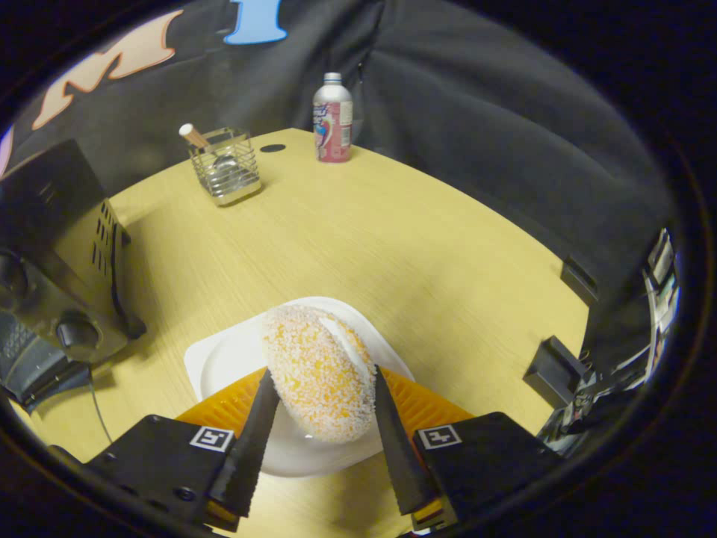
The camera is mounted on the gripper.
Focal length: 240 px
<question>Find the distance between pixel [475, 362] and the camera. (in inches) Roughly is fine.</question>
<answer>About 7 in.</answer>
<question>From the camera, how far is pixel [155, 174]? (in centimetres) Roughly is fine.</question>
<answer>About 39 cm.</answer>
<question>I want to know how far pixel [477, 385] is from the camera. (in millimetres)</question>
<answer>About 166 mm.</answer>
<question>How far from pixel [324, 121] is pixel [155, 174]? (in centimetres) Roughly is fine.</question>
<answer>About 43 cm.</answer>
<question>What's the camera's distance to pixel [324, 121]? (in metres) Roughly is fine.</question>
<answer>About 0.32 m.</answer>
